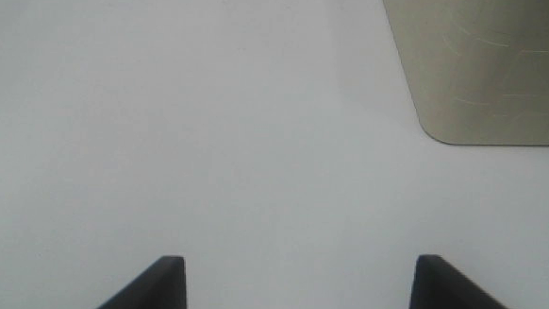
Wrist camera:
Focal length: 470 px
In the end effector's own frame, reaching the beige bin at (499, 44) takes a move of 16.0 cm to the right, 3.0 cm up and 27.2 cm forward.
